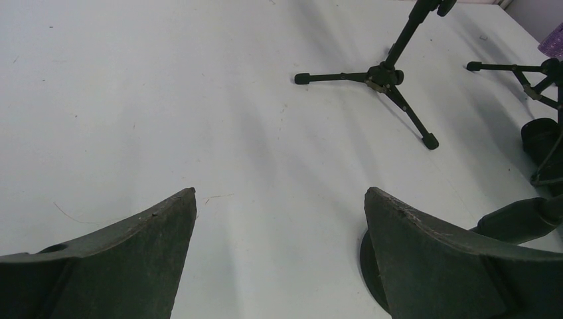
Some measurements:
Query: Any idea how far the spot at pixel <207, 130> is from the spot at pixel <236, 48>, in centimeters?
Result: Around 16.0 centimeters, point to point.
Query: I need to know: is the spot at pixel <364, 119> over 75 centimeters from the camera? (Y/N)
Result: N
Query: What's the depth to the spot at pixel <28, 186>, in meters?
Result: 0.268 meters or so.
